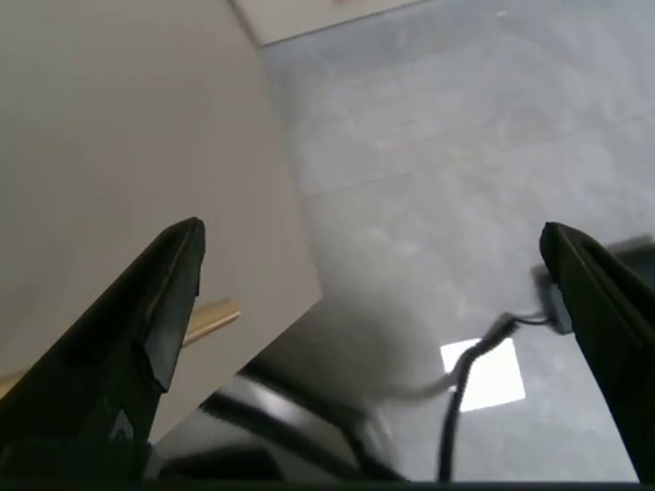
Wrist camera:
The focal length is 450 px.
> Say the depth of the spot at column 329, row 390.
76.9 cm
> How far off is the spot at column 304, row 453 from whoever took this picture?
51.5 cm
> what depth is the spot at column 360, row 41 at
74.4 cm
> Give the depth of the spot at column 519, row 386 relative to the camera.
73.1 cm
> What's the distance to the spot at column 532, row 284 from the camera position?
71.7 cm
